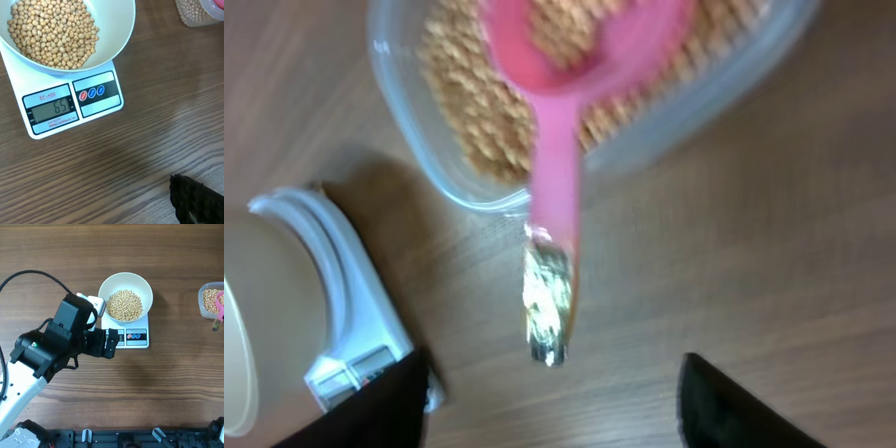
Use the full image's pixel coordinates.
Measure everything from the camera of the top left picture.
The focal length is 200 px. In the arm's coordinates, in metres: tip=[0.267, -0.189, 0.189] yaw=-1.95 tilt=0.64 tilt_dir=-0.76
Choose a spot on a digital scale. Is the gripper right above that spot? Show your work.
Digital scale: pixel (68, 115)
Spot straight below the gripper: (43, 153)
Error right in the image ≈ 0.032 m
Error up in the image ≈ 0.055 m
Image right, in the arm's axes = (cos(yaw), sin(yaw)) = (cos(-1.95), sin(-1.95)) = (-0.370, -0.929)
Image up, in the arm's axes = (-sin(yaw), cos(yaw)) = (0.929, -0.370)
Move = error right × image right + error up × image up = 0.032 × (-0.370, -0.929) + 0.055 × (0.929, -0.370) = (0.039, -0.050) m
New position = tip + move = (0.267, -0.189) + (0.039, -0.050) = (0.306, -0.239) m
Distance to move = √(0.039² + (-0.050)²) = 0.063 m
Lined up (within 0.02 m)? 0.063 ≥ 0.02, so no
